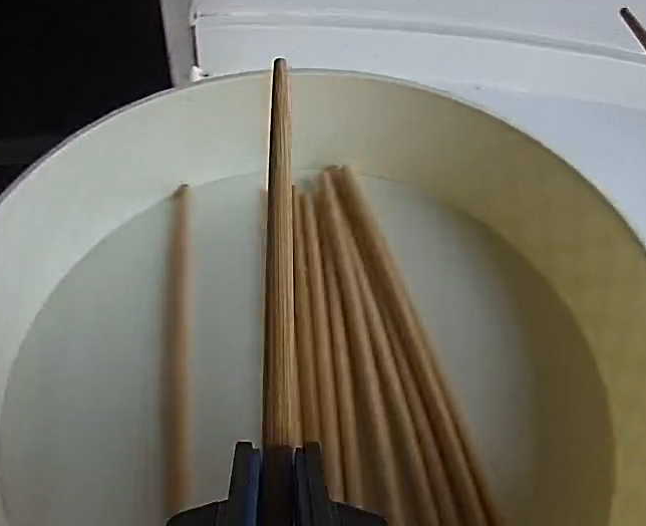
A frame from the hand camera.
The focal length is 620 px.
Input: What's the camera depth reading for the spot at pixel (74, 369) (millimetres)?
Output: 238
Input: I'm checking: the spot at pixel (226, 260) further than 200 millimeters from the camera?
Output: yes
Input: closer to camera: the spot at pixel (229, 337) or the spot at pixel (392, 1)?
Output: spot at pixel (229, 337)
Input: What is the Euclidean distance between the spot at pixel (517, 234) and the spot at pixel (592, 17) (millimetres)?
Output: 200
